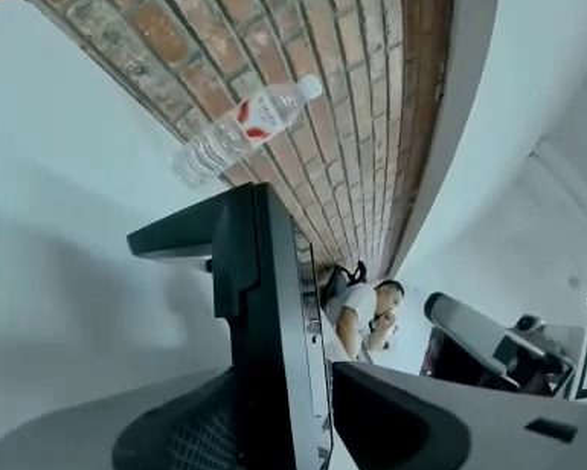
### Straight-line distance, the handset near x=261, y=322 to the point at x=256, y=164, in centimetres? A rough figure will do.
The distance is about 50 cm.

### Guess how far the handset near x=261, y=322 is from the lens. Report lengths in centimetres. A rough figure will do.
9 cm from the camera.

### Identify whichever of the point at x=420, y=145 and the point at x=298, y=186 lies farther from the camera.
That's the point at x=420, y=145.

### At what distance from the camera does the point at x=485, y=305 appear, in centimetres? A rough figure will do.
I'd say 244 cm.

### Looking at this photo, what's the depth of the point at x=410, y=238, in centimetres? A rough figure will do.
Approximately 153 cm.

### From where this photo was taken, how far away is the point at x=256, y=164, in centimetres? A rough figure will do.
54 cm.

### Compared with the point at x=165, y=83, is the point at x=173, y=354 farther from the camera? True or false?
False

